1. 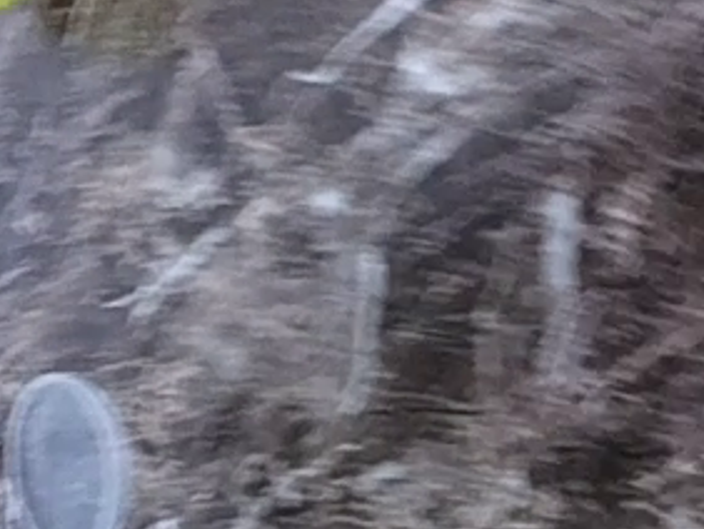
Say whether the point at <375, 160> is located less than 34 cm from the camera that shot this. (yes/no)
yes
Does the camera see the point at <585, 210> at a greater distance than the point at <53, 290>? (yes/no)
no
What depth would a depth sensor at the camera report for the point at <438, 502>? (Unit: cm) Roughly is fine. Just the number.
20
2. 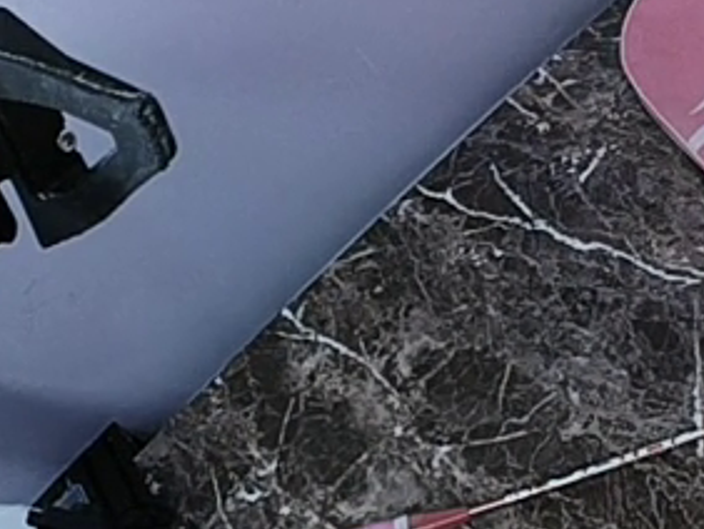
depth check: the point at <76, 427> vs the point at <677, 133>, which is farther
point at <76, 427>
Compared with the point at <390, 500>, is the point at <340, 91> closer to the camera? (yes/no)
no
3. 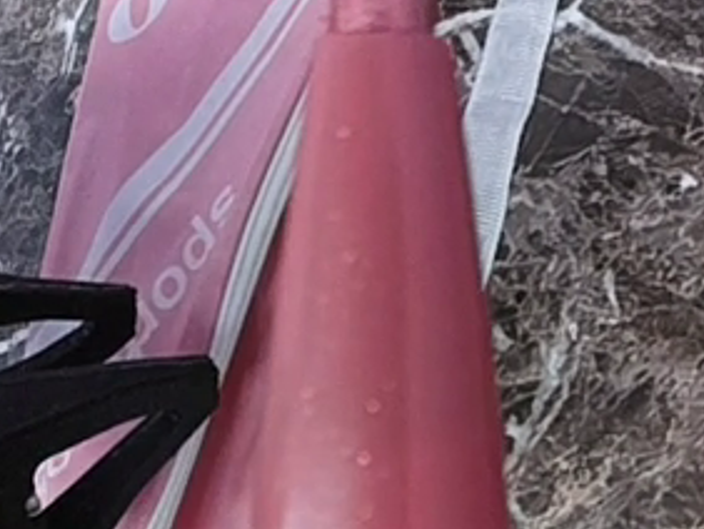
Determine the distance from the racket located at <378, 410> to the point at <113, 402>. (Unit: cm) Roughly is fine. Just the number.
15
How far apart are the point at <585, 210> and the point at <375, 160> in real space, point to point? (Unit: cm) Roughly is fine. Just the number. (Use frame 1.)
6
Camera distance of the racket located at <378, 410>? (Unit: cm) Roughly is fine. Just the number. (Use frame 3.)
5
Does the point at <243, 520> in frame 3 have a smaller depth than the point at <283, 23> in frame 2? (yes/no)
yes
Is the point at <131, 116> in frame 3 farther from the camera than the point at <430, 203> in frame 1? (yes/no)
yes
